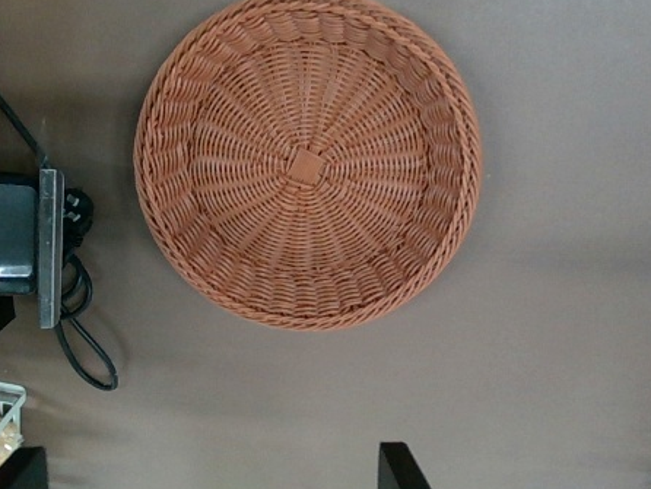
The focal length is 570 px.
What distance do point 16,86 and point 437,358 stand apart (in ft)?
1.617

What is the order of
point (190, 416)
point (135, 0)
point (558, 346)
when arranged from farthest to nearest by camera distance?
point (190, 416) → point (558, 346) → point (135, 0)

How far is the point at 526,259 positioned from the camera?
1.850 ft

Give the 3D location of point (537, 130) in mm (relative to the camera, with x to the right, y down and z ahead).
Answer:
(189, -102, 519)

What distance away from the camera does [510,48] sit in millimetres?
495

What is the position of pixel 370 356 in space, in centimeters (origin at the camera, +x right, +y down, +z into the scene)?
(4.7, 12.0, 60.7)

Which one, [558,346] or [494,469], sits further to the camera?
[494,469]

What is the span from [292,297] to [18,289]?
10.18 inches

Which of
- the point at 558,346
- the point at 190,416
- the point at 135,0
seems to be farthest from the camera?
the point at 190,416

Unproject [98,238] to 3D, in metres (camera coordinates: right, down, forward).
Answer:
(-0.231, -0.006, 0.562)

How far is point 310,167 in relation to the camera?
520mm

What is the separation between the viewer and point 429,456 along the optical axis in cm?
65.3

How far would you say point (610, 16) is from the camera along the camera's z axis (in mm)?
485

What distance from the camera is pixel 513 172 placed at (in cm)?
53.3

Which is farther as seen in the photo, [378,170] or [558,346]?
[558,346]

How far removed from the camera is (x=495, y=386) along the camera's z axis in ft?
2.024

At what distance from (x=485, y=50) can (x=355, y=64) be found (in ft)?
0.368

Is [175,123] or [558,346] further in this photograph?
[558,346]

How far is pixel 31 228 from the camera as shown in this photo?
0.499m

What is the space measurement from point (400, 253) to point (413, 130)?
113 mm

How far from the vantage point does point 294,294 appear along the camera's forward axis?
21.71 inches

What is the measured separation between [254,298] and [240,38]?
0.235 m

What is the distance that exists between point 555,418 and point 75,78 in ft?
1.980
